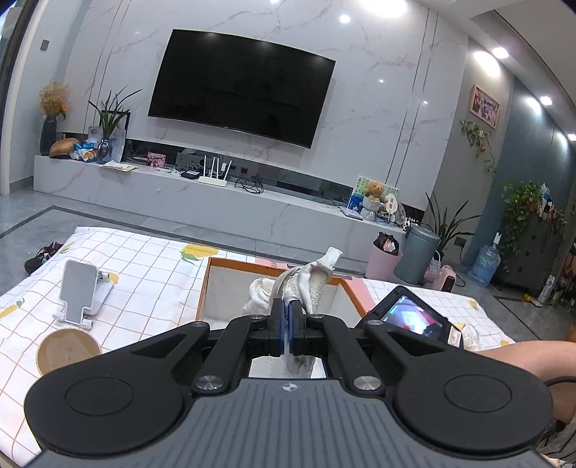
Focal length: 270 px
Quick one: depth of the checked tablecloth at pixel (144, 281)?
0.44 meters
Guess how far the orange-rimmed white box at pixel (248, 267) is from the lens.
0.39 meters
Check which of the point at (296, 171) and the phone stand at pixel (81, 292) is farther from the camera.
The point at (296, 171)
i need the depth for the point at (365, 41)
1.58 meters
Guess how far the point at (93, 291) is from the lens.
0.31 meters
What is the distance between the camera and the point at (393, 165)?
1.99 meters
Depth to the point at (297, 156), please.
1.90 meters
